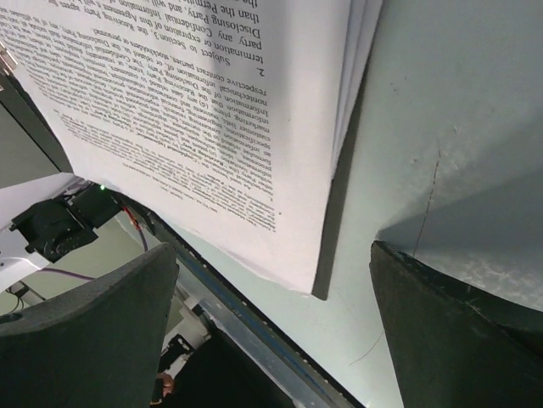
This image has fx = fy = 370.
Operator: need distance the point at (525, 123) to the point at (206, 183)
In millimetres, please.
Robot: 145 mm.
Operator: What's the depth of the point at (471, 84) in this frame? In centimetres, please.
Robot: 7.5 cm.
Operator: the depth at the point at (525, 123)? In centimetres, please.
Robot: 7.3 cm.
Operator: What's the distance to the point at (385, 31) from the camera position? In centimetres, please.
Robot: 8.0 cm.
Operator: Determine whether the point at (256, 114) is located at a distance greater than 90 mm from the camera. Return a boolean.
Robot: True
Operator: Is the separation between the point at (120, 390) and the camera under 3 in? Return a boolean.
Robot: False
